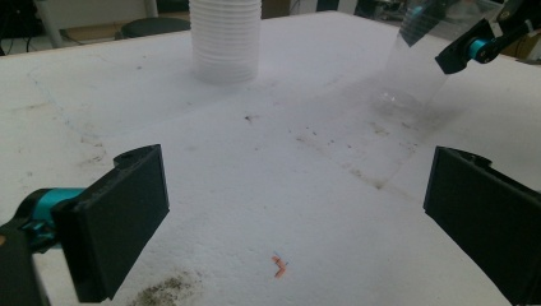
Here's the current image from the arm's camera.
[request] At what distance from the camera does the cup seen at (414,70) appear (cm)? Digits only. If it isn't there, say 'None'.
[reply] 25.8
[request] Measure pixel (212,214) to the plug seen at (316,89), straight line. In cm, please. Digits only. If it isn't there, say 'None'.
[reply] None
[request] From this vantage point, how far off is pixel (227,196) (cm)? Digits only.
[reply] 17.0
